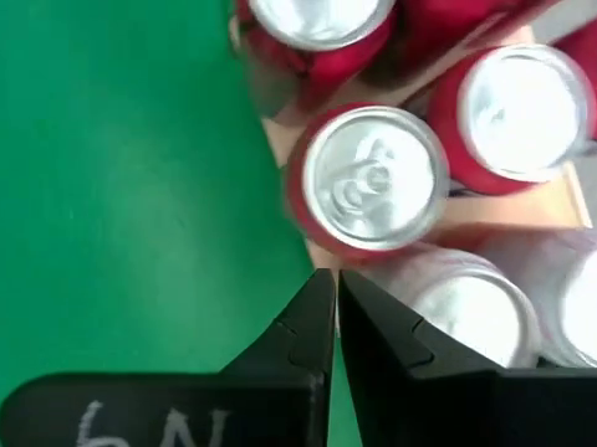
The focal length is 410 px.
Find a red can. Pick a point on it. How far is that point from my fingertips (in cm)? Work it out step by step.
Where the fingertips would meet: at (344, 291), depth ≈ 10.9 cm
Red can: at (508, 107), depth ≈ 15.8 cm
Forward = object depth − fingertip depth = 15.8 − 10.9 = 4.9 cm
Right of the fingertips ≈ 6.9 cm
Down from the fingertips ≈ -6.4 cm
Distance = √(forward² + right² + down²) = √(4.9² + 6.9² + (-6.4)²) = 10.6 cm
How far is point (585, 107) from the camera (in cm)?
16.0
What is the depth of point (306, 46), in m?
0.15
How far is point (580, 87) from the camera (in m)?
0.16
